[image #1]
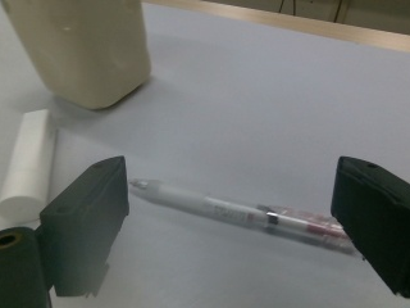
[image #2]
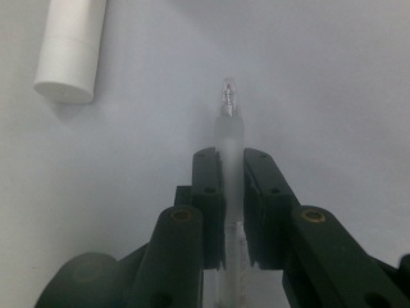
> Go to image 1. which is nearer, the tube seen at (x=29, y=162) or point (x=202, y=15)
The tube seen at (x=29, y=162), it seems.
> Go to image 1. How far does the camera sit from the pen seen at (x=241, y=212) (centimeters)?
Approximately 16.0 cm.
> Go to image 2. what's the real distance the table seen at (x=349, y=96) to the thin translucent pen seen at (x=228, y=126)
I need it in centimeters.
They're about 7.1 cm apart.
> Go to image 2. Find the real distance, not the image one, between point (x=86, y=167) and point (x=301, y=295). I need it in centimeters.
10.7 cm or so.
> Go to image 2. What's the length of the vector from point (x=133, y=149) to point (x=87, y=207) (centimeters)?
Around 3.4 cm, point to point.
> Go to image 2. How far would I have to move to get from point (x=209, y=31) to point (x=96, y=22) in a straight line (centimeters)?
About 5.5 cm.
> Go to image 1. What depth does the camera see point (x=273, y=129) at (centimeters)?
Its depth is about 22.0 cm.
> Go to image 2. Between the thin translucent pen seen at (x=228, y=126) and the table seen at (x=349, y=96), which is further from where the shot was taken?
Farther: the table
